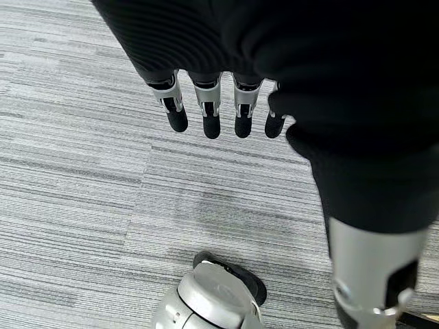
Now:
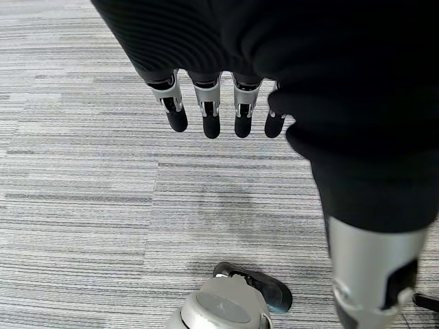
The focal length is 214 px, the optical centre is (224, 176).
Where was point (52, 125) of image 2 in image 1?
[46, 91]
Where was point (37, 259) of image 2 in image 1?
[12, 226]
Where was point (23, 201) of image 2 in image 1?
[5, 164]
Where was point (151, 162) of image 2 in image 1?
[144, 144]
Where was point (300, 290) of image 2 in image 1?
[275, 288]
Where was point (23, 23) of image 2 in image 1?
out of view
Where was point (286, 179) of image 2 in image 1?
[276, 179]
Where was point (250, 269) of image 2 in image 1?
[229, 262]
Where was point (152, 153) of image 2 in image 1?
[147, 136]
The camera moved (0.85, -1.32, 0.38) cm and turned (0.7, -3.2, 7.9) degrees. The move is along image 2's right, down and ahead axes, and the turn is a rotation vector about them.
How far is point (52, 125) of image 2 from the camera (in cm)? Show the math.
Same point in image 1: (46, 91)
Lens distortion: small
Without the rotation = (46, 91) rotated by (-0.7, 3.2, -7.9) degrees = (57, 121)
Shift in x = 57 - 52 = 5 px, too small to triangulate
Depth: about 61.4 cm
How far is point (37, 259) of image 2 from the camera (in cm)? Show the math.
Same point in image 1: (12, 226)
Lens distortion: small
Without the rotation = (12, 226) rotated by (-0.7, 3.2, -7.9) degrees = (42, 253)
Shift in y = 253 - 259 = -6 px, too small to triangulate
Depth: about 50.7 cm
